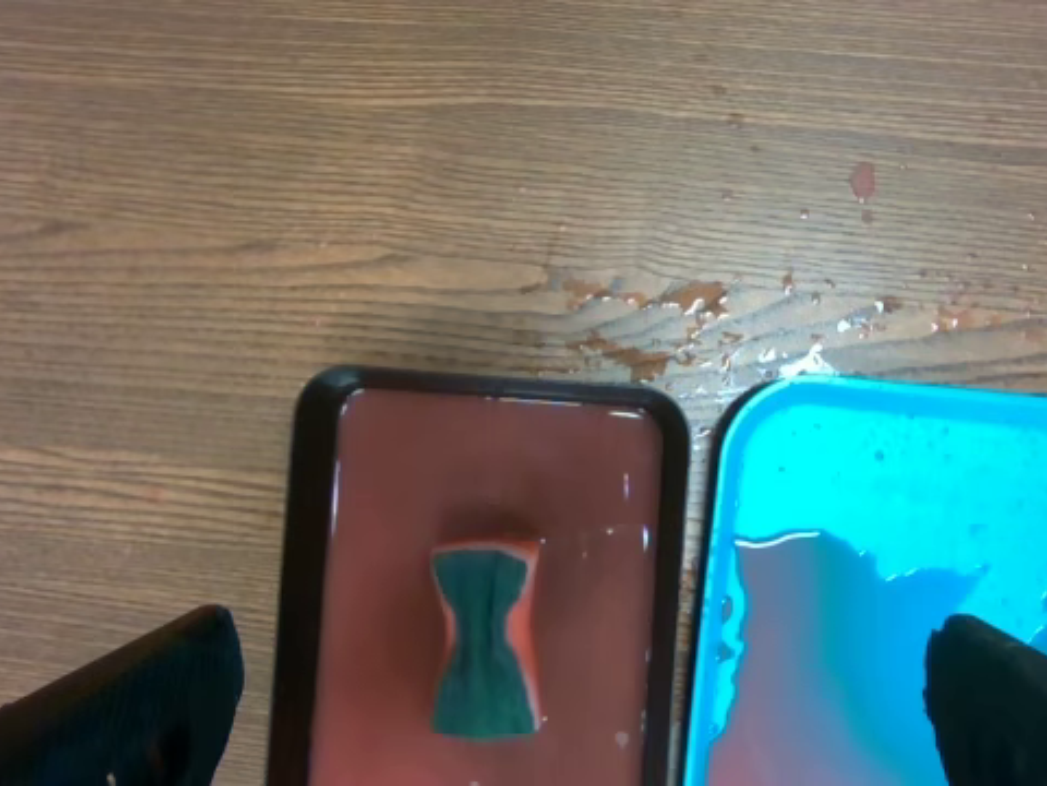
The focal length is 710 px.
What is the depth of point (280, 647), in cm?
33.2
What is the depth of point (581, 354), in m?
0.376
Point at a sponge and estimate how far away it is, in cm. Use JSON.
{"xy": [485, 640], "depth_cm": 33.9}
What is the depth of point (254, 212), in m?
0.379
